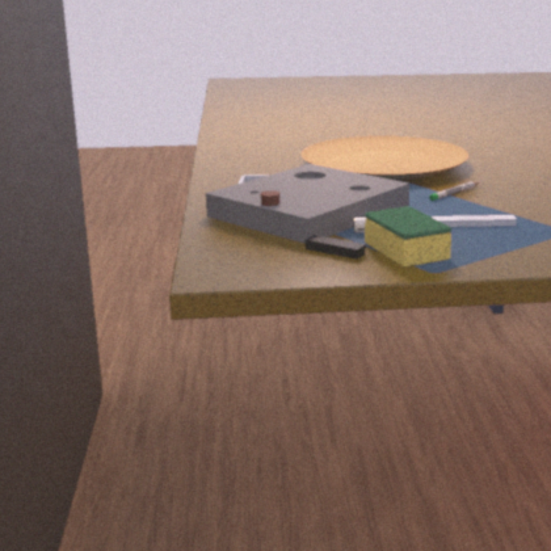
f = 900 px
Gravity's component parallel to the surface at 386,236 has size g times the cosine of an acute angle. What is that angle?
1°
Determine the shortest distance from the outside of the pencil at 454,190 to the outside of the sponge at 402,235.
6.2 inches
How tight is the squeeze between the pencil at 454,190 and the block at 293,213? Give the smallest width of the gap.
1.5 inches
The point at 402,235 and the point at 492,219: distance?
7.7 inches
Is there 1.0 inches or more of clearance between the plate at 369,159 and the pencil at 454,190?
yes
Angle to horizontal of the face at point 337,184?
0°
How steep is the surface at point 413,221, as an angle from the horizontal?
0°
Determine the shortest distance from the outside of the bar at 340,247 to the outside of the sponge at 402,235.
0.6 inches
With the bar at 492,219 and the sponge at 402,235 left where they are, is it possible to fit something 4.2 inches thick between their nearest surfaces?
no
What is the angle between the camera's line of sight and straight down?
69°
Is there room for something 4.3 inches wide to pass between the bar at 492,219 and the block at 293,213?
no
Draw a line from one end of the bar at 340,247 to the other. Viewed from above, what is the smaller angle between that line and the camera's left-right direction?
35°
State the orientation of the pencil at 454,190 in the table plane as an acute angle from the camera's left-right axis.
42°
